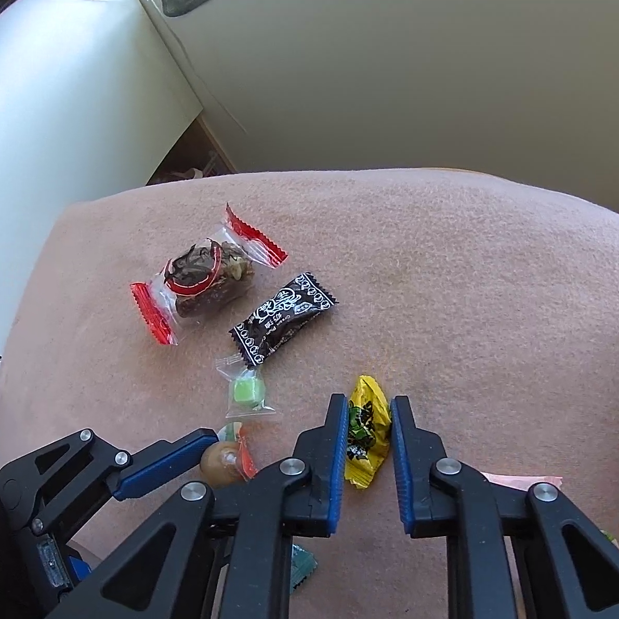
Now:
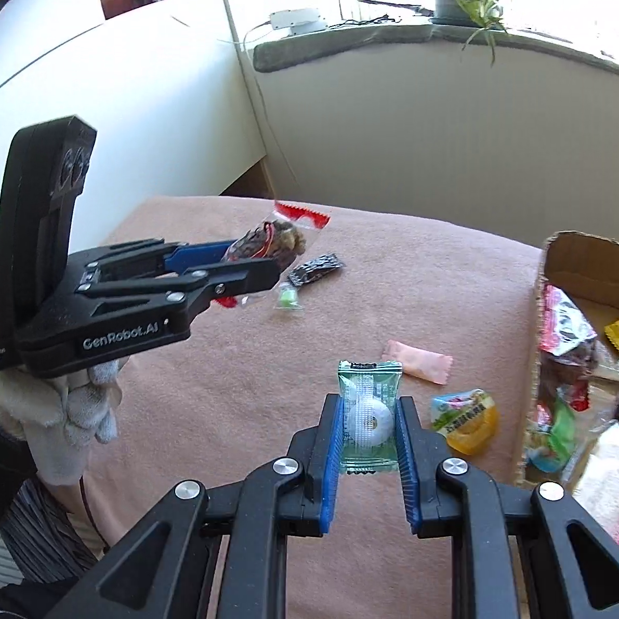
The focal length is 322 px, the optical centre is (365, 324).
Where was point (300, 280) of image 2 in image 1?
[260, 350]
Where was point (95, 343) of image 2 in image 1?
moved
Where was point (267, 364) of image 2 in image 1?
hidden
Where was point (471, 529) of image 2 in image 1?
on the gripper
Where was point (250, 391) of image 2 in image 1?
hidden
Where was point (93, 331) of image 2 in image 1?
moved
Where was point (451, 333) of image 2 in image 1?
[554, 427]
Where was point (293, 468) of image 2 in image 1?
on the gripper
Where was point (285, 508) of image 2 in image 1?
on the gripper
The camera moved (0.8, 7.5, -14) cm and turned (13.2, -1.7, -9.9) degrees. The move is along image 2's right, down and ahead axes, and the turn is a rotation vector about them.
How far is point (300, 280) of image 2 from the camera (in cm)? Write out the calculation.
In image 1: (260, 350)
Lens distortion: small
Without the rotation = (260, 350) rotated by (-13.2, 1.7, 9.9) degrees = (257, 408)
Parallax in y = 408 - 280 = 128 px
Pixels from centre = 408 - 324 = 84 px
Depth = (focal length · move down - pixels from centre · move ahead) / parallax = (322 · 7.5 - 84 · (-14)) / 128 = (2415 - (-1176)) / 128 = 3591 / 128 = 28.1 cm
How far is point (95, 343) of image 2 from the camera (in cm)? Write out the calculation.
In image 1: it moved, so can't triangulate
Depth by eye ≈ 8.9 cm
